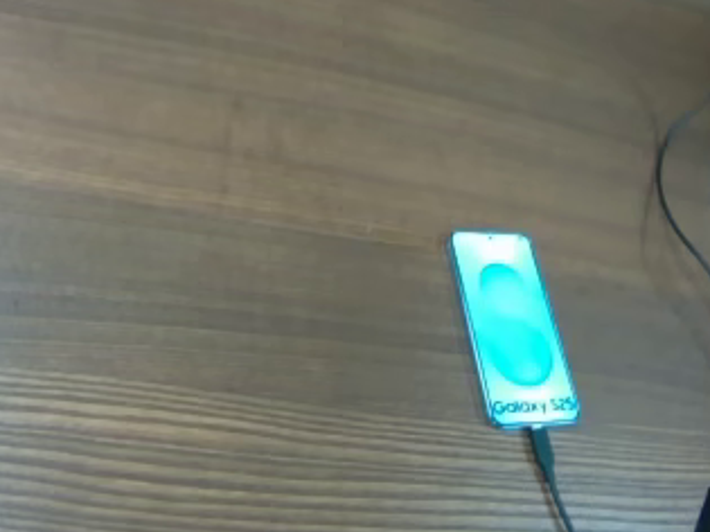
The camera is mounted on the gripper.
the cyan-screened smartphone range from camera: 48.6 centimetres
the cyan-screened smartphone length estimate: 14.2 centimetres
